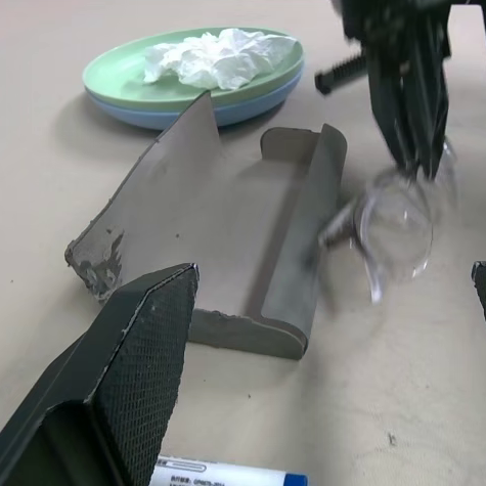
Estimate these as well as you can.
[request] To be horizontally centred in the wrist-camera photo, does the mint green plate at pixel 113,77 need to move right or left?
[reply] right
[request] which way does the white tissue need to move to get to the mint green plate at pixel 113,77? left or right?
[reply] left
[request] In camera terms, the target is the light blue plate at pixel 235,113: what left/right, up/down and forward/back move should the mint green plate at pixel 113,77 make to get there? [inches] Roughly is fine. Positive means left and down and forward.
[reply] -4, 2, -2
